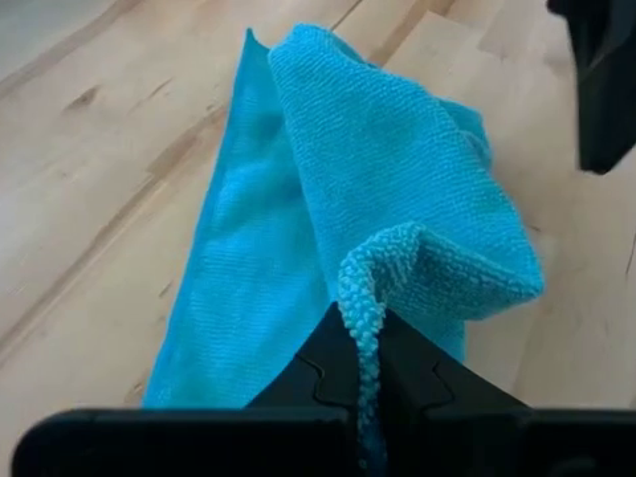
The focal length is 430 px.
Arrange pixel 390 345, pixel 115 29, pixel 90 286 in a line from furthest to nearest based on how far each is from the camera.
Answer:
1. pixel 115 29
2. pixel 90 286
3. pixel 390 345

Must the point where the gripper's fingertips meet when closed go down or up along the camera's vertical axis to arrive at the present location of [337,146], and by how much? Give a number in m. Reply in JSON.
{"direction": "up", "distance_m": 0.054}

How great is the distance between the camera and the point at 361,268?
101 millimetres

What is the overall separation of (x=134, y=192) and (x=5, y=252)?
60 mm

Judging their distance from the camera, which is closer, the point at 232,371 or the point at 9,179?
the point at 232,371

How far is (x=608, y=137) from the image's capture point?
0.145m

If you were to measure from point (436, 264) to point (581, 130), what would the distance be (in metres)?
0.089

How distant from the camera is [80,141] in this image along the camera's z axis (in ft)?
0.725

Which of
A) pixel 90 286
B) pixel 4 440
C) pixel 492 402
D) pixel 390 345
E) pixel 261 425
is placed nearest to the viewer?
pixel 261 425

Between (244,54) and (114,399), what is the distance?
20.0cm

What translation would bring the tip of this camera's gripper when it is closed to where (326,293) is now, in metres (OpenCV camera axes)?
(-0.006, 0.004, 0.076)

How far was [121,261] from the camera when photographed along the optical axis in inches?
7.43

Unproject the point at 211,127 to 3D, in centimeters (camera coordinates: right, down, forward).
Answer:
(-5.8, -6.0, 23.3)

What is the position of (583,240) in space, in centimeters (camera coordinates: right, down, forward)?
(13.4, 0.1, 21.6)

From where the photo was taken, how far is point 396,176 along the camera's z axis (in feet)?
0.497

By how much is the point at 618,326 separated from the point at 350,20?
0.795 feet

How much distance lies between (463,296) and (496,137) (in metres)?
0.162

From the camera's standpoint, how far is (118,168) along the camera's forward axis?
0.214m

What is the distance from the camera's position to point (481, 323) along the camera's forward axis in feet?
0.618

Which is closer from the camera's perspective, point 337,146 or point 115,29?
point 337,146

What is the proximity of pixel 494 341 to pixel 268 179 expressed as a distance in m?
0.128

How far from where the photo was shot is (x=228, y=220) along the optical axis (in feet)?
0.660

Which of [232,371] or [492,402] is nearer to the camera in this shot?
[492,402]

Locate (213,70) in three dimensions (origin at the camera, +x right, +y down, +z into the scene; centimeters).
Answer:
(-6.2, -10.0, 25.6)

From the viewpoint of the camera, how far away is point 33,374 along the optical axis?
162mm

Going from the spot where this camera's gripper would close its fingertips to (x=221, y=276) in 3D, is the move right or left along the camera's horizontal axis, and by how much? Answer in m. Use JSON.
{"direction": "left", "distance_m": 0.052}

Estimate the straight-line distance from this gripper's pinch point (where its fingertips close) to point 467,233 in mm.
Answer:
48
